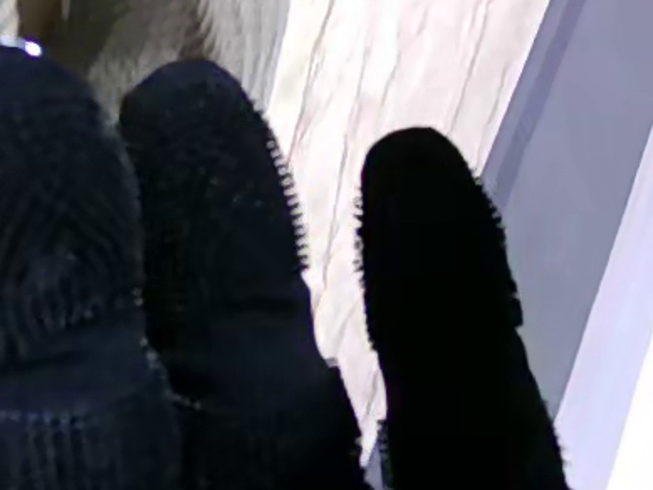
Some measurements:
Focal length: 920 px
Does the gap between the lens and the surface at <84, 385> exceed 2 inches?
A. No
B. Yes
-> B. Yes
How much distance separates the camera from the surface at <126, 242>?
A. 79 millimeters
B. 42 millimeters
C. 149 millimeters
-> A. 79 millimeters
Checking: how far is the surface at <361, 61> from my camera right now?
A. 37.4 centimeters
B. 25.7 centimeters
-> A. 37.4 centimeters
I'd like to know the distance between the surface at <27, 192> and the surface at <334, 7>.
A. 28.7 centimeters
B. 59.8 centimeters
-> A. 28.7 centimeters
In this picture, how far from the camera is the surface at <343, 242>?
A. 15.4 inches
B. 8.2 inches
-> A. 15.4 inches
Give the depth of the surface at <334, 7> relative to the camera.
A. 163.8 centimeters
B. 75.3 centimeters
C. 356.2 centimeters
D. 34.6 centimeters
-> D. 34.6 centimeters
